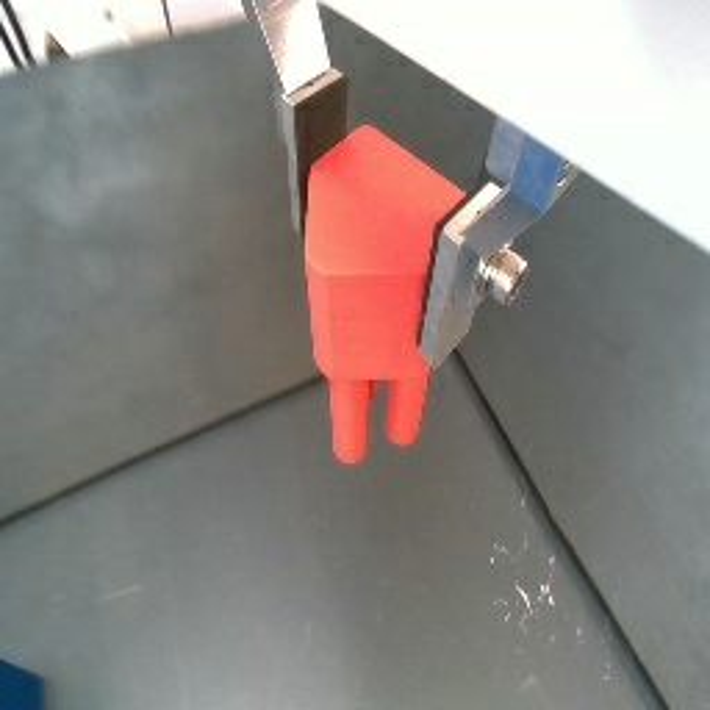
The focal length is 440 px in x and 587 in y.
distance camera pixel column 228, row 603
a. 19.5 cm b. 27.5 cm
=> b. 27.5 cm
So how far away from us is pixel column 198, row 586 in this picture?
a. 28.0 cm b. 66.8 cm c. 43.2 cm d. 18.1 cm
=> a. 28.0 cm
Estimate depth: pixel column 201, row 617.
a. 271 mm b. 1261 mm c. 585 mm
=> a. 271 mm
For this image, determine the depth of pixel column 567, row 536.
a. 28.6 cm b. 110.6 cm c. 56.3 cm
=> a. 28.6 cm
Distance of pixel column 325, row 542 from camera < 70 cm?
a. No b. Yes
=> b. Yes
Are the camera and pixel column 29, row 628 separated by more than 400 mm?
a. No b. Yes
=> a. No
